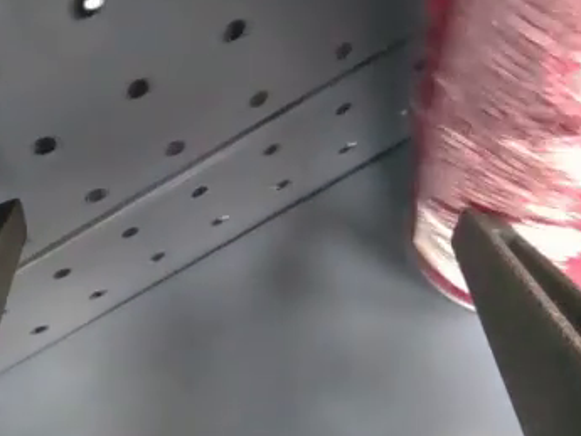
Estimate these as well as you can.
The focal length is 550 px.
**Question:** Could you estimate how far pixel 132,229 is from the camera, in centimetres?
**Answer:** 16.5 centimetres

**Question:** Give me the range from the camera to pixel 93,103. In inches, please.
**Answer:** 4.7 inches

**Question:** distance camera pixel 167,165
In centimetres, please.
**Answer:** 15.0 centimetres

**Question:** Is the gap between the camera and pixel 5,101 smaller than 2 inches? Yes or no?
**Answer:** no

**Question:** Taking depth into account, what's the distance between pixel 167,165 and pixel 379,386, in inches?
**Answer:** 4.0 inches

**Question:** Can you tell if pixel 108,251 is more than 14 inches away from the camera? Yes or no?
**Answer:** no

